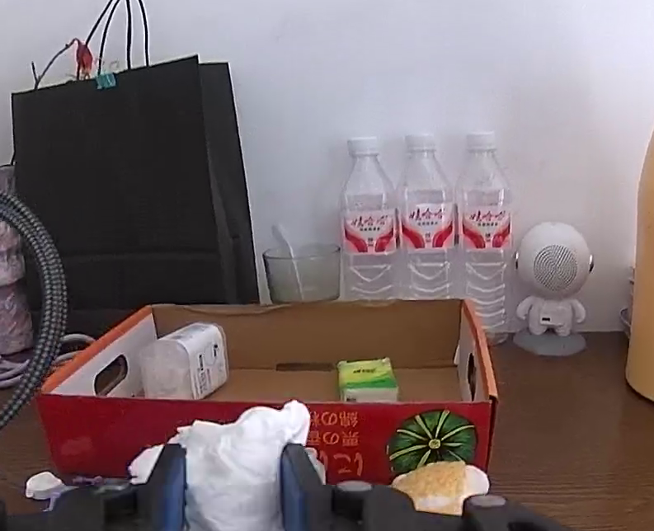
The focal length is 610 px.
> depth from camera for point column 307, row 232
Answer in a sentence.
I'd say 72.5cm.
> So how far away from us is the crumpled white tissue at pixel column 240, row 504 in this picture? Tell me briefly.
Maybe 11.9cm.
> Of point column 264, row 140 and the green tissue pack at pixel column 368, row 380, which has the smaller depth? Answer in a sentence.
The green tissue pack at pixel column 368, row 380 is closest.
